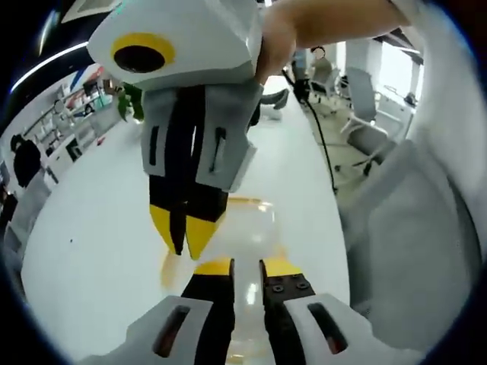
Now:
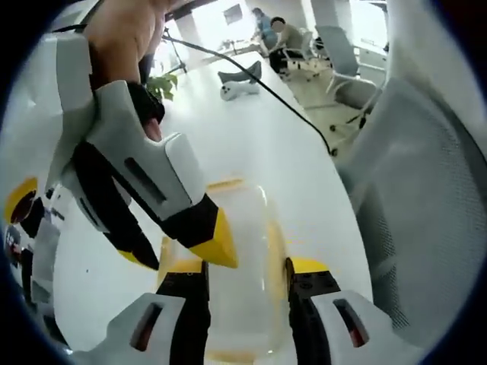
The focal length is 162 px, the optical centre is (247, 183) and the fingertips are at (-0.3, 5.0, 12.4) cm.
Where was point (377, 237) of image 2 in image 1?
[363, 282]
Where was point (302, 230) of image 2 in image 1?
[299, 254]
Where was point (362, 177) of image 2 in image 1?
[359, 220]
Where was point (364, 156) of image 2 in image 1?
[366, 203]
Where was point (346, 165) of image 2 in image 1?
[347, 208]
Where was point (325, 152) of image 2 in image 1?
[330, 189]
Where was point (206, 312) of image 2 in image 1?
[231, 315]
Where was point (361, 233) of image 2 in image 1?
[349, 267]
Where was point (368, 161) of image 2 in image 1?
[368, 208]
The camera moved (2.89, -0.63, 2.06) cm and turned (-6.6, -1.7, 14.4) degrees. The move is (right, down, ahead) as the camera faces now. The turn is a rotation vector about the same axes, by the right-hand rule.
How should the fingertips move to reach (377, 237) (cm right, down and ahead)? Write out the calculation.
In image 1: (363, 282)
Lens distortion: too large to triangulate
Depth by eye ≈ 15.8 cm
Right of the camera ≈ 17.8 cm
Down from the camera ≈ 7.5 cm
From the fingertips = (right, down, depth) − fingertips = (17.8, 7.5, 15.8) − (-0.3, 5.0, 12.4) = (18.1, 2.5, 3.4) cm
If I closed now, would that point be between the fingertips? no
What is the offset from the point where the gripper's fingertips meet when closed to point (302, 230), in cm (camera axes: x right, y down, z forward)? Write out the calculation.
In image 1: (299, 254)
Lens distortion: too large to triangulate
Depth by eye ≈ 19.2 cm
Right of the camera ≈ 7.0 cm
Down from the camera ≈ 6.1 cm
From the fingertips = (right, down, depth) − fingertips = (7.0, 6.1, 19.2) − (-0.3, 5.0, 12.4) = (7.3, 1.1, 6.8) cm
If I closed now, would that point be between the fingertips? no
